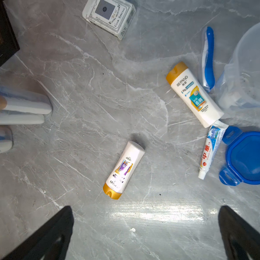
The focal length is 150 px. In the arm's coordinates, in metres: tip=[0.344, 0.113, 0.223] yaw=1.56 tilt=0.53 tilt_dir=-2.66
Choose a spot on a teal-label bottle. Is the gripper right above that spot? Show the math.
Teal-label bottle: pixel (195, 94)
Spot straight below the gripper: (174, 156)
Offset right in the picture ~ 0.038 m
Offset up in the picture ~ 0.110 m
Picture right, in the arm's axes = (cos(yaw), sin(yaw)) = (cos(1.56), sin(1.56)) = (0.011, 1.000)
Picture up, in the arm's axes = (-sin(yaw), cos(yaw)) = (-1.000, 0.011)
Move = offset right * picture right + offset up * picture up = 0.038 * (0.011, 1.000) + 0.110 * (-1.000, 0.011) = (-0.110, 0.039) m
Goal = tip + move = (0.344, 0.113) + (-0.110, 0.039) = (0.234, 0.152) m
Distance to move = sqrt((-0.110)**2 + 0.039**2) = 0.117 m
Lined up (within 0.02 m)? 0.117 >= 0.02, so no
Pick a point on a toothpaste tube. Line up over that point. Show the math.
Toothpaste tube: pixel (211, 151)
Spot straight below the gripper: (174, 156)
Offset right in the picture ~ 0.066 m
Offset up in the picture ~ 0.014 m
Picture right, in the arm's axes = (cos(yaw), sin(yaw)) = (cos(1.56), sin(1.56)) = (0.011, 1.000)
Picture up, in the arm's axes = (-sin(yaw), cos(yaw)) = (-1.000, 0.011)
Move = offset right * picture right + offset up * picture up = 0.066 * (0.011, 1.000) + 0.014 * (-1.000, 0.011) = (-0.013, 0.066) m
Goal = tip + move = (0.344, 0.113) + (-0.013, 0.066) = (0.331, 0.179) m
Distance to move = sqrt((-0.013)**2 + 0.066**2) = 0.067 m
Lined up before moving (within 0.02 m)? 0.067 >= 0.02, so no
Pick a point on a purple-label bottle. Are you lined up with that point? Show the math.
Purple-label bottle: pixel (123, 169)
Spot straight below the gripper: (174, 156)
Offset right in the picture ~ -0.099 m
Offset up in the picture ~ -0.026 m
Picture right, in the arm's axes = (cos(yaw), sin(yaw)) = (cos(1.56), sin(1.56)) = (0.011, 1.000)
Picture up, in the arm's axes = (-sin(yaw), cos(yaw)) = (-1.000, 0.011)
Move = offset right * picture right + offset up * picture up = -0.099 * (0.011, 1.000) + (-0.026) * (-1.000, 0.011) = (0.025, -0.099) m
Goal = tip + move = (0.344, 0.113) + (0.025, -0.099) = (0.369, 0.014) m
Distance to move = sqrt(0.025**2 + (-0.099)**2) = 0.102 m
Lined up (within 0.02 m)? 0.102 >= 0.02, so no
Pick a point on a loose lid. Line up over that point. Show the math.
Loose lid: pixel (254, 158)
Spot straight below the gripper: (174, 156)
Offset right in the picture ~ 0.138 m
Offset up in the picture ~ 0.005 m
Picture right, in the arm's axes = (cos(yaw), sin(yaw)) = (cos(1.56), sin(1.56)) = (0.011, 1.000)
Picture up, in the arm's axes = (-sin(yaw), cos(yaw)) = (-1.000, 0.011)
Move = offset right * picture right + offset up * picture up = 0.138 * (0.011, 1.000) + 0.005 * (-1.000, 0.011) = (-0.003, 0.138) m
Goal = tip + move = (0.344, 0.113) + (-0.003, 0.138) = (0.341, 0.251) m
Distance to move = sqrt((-0.003)**2 + 0.138**2) = 0.138 m
Lined up before moving (within 0.02 m)? 0.138 >= 0.02, so no
